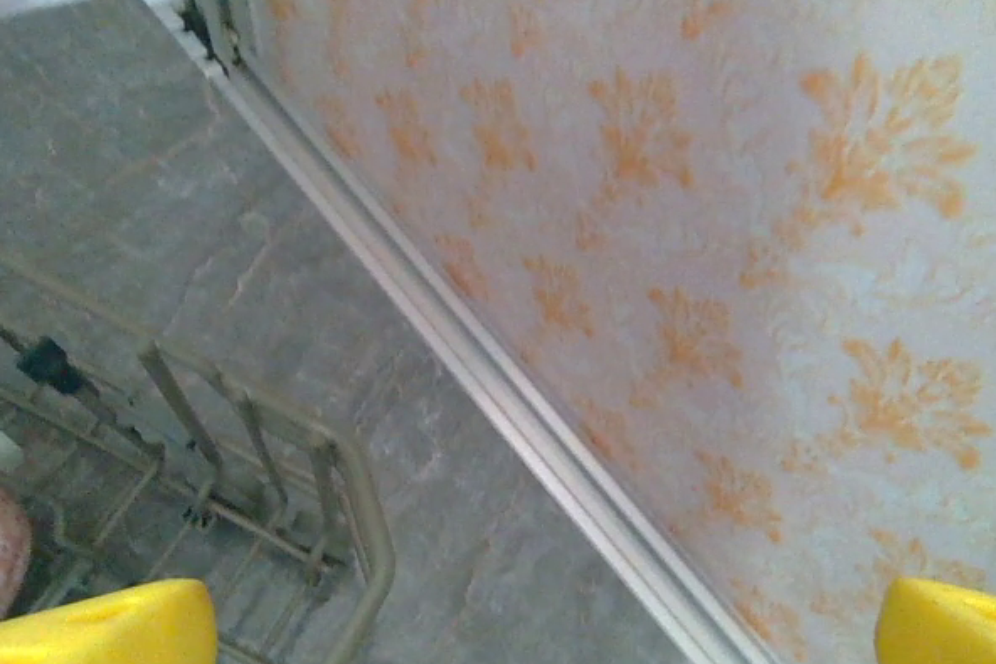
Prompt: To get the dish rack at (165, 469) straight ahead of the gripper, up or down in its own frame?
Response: It's down.

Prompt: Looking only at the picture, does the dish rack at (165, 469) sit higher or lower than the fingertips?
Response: In the picture, the dish rack at (165, 469) appears higher than the fingertips.

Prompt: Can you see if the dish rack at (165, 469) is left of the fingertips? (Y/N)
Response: Y

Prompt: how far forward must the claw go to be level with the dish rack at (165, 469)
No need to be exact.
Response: 19 centimeters more.

